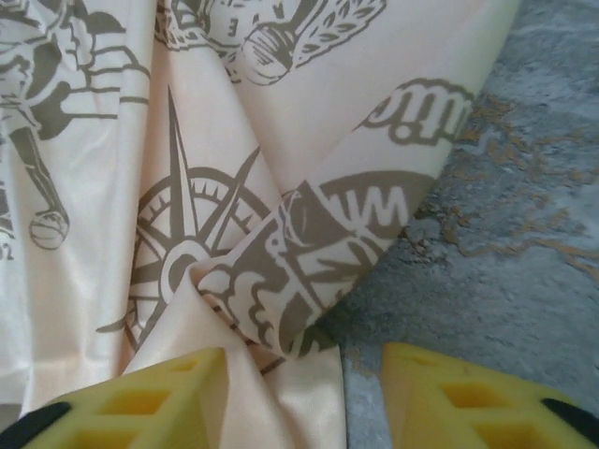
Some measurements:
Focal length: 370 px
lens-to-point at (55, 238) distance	0.144 metres
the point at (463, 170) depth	0.100 metres
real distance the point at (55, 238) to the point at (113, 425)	0.111 metres
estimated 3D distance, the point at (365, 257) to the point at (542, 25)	0.080 metres
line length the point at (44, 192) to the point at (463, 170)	0.155 metres
